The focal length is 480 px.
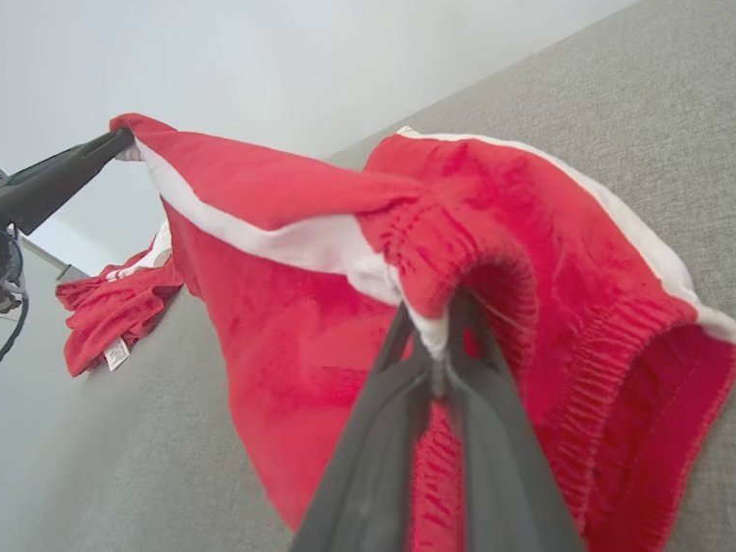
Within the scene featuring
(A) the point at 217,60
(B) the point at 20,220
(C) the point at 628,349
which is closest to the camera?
(C) the point at 628,349

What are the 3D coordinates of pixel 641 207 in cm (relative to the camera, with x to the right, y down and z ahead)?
(11.4, -3.0, 18.1)

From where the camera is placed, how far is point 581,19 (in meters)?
0.476

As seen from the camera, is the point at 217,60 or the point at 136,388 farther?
the point at 217,60

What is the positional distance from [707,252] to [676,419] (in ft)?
0.208

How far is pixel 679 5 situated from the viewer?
263mm

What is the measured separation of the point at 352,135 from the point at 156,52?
0.302 m

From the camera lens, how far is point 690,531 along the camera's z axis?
11.2 cm

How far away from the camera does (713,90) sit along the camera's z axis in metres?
0.193

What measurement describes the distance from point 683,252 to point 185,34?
0.723m

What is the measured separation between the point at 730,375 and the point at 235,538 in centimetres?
23.4

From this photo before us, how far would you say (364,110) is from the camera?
673mm

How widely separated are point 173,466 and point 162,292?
0.244 metres

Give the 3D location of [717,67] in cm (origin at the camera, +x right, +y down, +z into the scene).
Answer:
(16.8, -10.3, 20.1)

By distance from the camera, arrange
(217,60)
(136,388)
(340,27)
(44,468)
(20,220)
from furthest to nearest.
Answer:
(217,60)
(340,27)
(44,468)
(136,388)
(20,220)

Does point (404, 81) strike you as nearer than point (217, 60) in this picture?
Yes

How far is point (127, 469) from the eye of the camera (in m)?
0.367

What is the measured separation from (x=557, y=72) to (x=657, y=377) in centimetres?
24.8

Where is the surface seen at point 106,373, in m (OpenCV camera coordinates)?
(-0.268, 0.102, 0.536)

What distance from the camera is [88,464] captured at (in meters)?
0.430

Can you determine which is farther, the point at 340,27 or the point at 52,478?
the point at 340,27

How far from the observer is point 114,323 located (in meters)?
0.522

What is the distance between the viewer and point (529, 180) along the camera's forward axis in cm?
15.4
